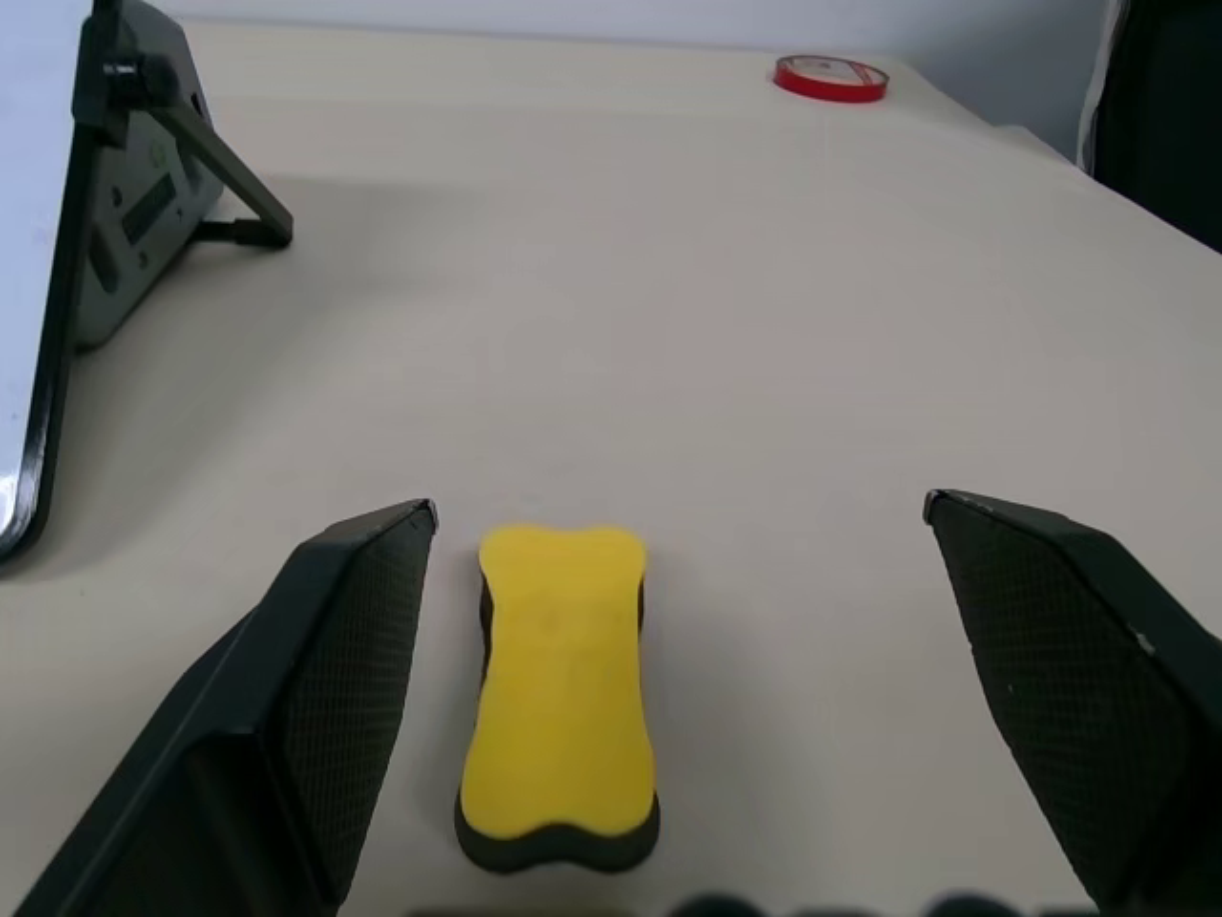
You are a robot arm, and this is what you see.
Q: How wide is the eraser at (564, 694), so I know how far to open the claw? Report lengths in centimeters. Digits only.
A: 3.1
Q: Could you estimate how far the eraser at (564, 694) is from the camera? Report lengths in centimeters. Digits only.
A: 14.4
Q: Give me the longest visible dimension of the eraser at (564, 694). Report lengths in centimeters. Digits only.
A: 6.9
